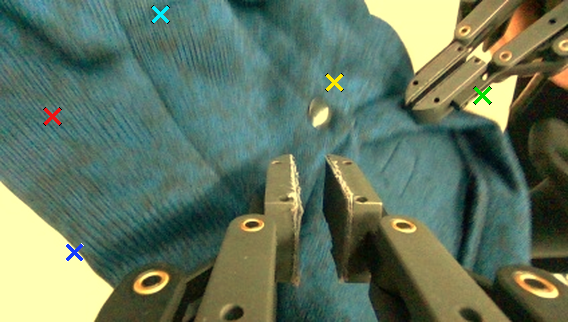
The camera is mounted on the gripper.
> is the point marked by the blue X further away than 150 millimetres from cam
nope
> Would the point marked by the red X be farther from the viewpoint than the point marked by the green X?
nope
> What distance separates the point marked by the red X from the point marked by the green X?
326 millimetres
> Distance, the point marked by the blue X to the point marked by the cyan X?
79 millimetres
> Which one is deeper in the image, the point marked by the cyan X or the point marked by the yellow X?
the point marked by the yellow X
